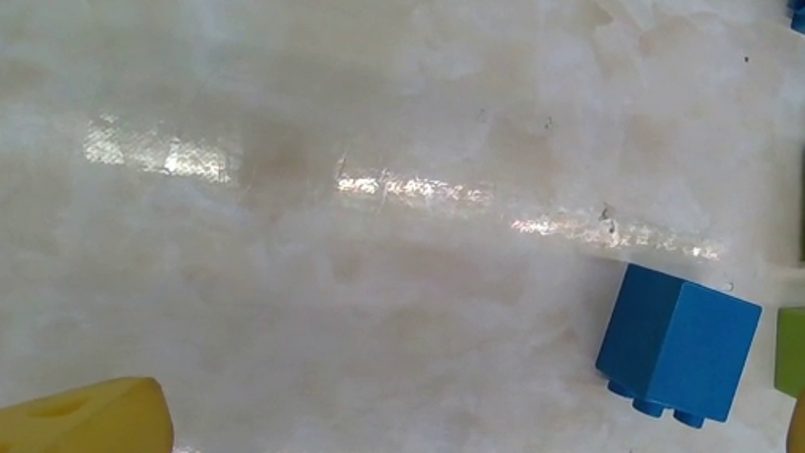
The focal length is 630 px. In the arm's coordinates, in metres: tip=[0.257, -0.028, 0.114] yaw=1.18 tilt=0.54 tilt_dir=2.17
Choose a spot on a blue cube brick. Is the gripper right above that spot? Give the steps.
Blue cube brick: at (679, 341)
Going straight down, the gripper lands at: (373, 295)
Offset right in the image: about 0.087 m
Offset up in the image: about -0.013 m
Image right, in the arm's axes = (cos(yaw), sin(yaw)) = (cos(1.18), sin(1.18)) = (0.381, 0.925)
Image up, in the arm's axes = (-sin(yaw), cos(yaw)) = (-0.925, 0.381)
Move = offset right * image right + offset up * image up = 0.087 * (0.381, 0.925) + (-0.013) * (-0.925, 0.381) = (0.045, 0.076) m
Target = tip + move = (0.257, -0.028) + (0.045, 0.076) = (0.302, 0.048) m
Distance to move = sqrt(0.045^2 + 0.076^2) = 0.088 m
Lined up (within 0.02 m)? 0.088 >= 0.02, so no
